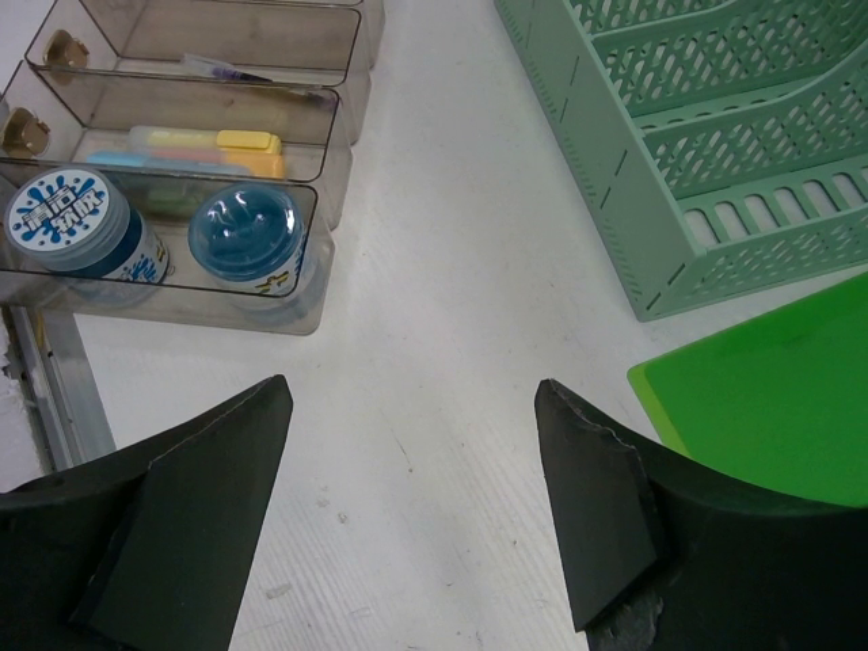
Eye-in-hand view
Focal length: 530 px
To hide the green folder, which half of the photo should you cover, the right or left?
A) right
B) left
Answer: A)
If each half of the frame held a separate inventory, which half's inventory, left or right, would contain the green folder?
A) right
B) left
Answer: A)
Was the camera aimed too far left to have the round blue-and-white tin at pixel column 71, row 220 centred?
A) yes
B) no
Answer: B)
